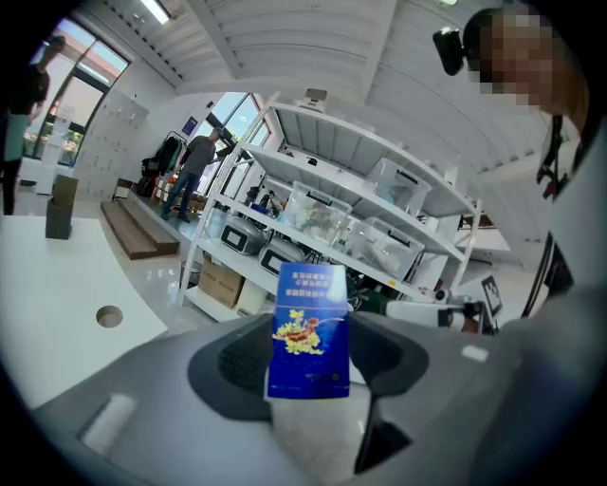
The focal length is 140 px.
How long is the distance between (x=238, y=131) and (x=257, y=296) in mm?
5762

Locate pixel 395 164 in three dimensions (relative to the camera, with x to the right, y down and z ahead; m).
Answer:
(0.599, -0.529, 0.810)

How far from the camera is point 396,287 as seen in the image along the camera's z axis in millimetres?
834

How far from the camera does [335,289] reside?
10.2 cm

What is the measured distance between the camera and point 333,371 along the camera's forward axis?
0.251ft

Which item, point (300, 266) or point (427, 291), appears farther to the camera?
point (427, 291)

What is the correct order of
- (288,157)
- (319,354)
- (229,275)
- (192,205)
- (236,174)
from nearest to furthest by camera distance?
1. (319,354)
2. (288,157)
3. (229,275)
4. (192,205)
5. (236,174)

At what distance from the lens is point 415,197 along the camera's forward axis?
0.826m

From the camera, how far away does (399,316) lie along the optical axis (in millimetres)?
132

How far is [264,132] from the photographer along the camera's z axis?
5.453 meters

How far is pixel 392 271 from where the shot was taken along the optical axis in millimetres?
861

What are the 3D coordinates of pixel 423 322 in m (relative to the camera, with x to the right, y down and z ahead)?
(0.128, 0.088, 0.121)

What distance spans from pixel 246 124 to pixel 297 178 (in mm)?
5336

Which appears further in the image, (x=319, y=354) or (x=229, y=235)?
(x=229, y=235)

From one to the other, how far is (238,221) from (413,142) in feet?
7.308

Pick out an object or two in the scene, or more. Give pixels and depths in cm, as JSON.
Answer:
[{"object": "upright blue packet", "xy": [308, 332], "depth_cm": 9.1}]

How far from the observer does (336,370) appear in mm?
77

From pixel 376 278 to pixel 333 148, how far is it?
3.817ft
